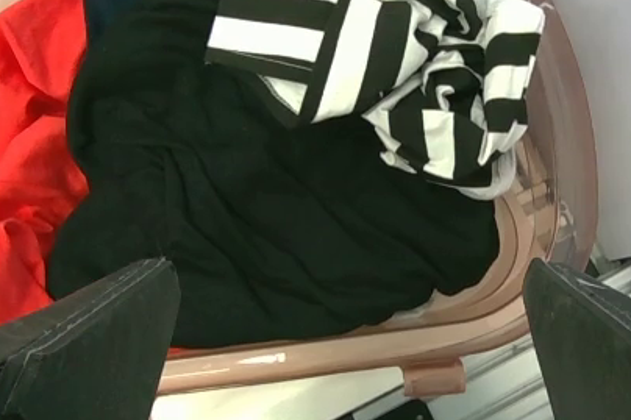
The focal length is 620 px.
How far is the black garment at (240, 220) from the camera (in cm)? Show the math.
Physical size: about 23.2 cm
Edges: (78, 74), (356, 325)
Size in the image = sqrt((356 - 78)^2 + (325 - 74)^2) = 375 px
Distance from the camera = focal length * physical size / size in the image = 620 * 23.2 / 375 = 38.4 cm
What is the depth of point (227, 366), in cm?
36.5
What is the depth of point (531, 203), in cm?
40.3
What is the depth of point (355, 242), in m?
0.386
